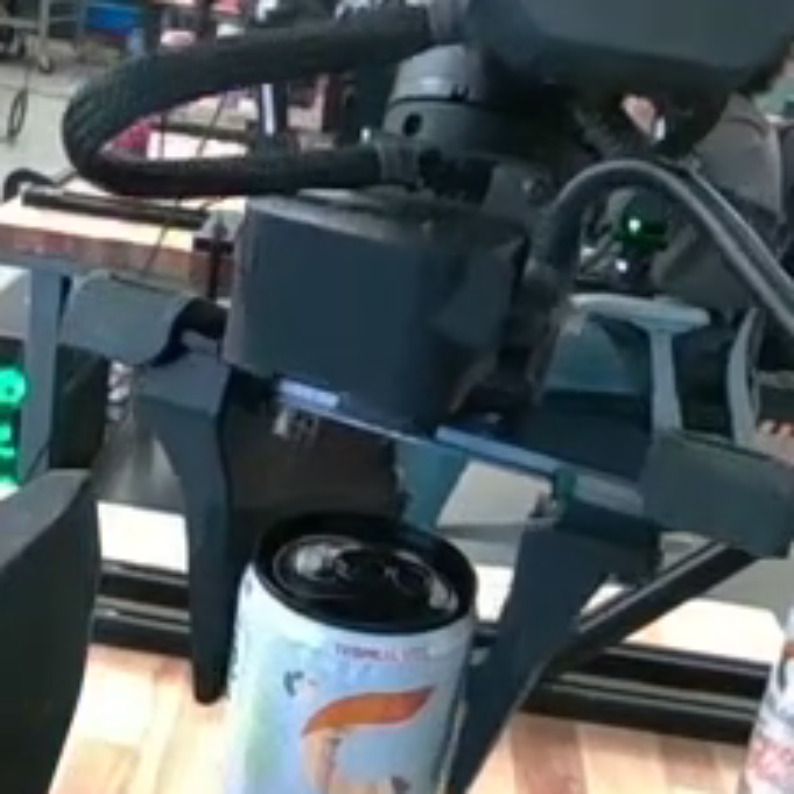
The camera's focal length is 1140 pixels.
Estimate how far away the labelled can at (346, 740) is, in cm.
26.8
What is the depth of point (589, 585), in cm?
25.1
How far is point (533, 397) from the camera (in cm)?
26.4
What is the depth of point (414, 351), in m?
0.22
